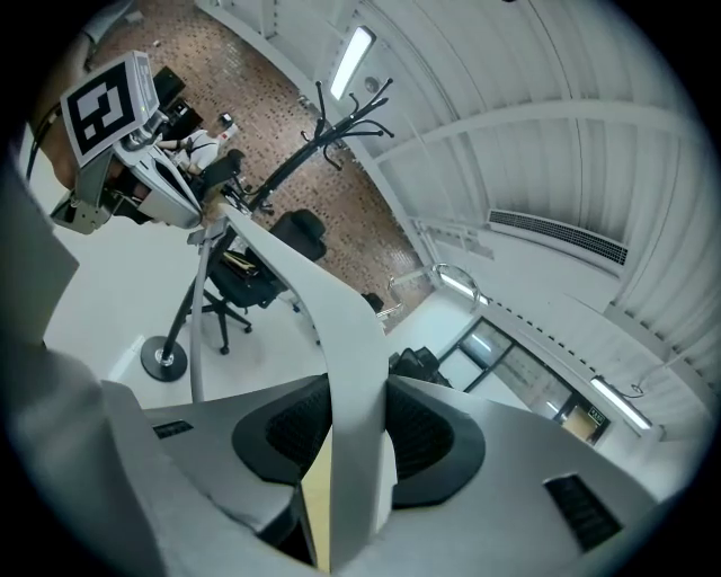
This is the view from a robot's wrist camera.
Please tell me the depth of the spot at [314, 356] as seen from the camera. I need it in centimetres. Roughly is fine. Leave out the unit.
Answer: 285
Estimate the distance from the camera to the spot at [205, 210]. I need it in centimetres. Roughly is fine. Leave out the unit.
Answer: 245
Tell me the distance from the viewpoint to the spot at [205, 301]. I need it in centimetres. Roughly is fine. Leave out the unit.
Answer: 156
